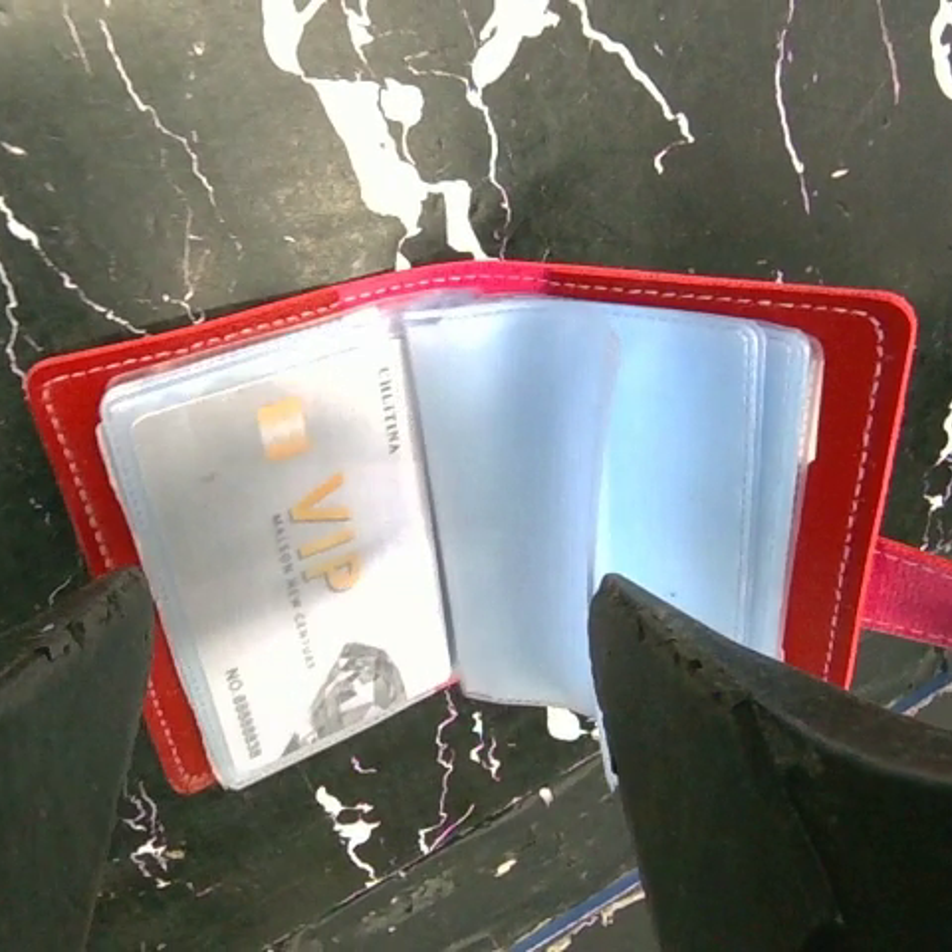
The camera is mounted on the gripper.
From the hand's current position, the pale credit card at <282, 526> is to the left.
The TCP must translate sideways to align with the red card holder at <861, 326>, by 72 millimeters right.
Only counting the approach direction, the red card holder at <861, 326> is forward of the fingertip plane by 15 millimeters.
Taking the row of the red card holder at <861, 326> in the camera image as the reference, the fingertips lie below it.
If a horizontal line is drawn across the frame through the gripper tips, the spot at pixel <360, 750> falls below it.
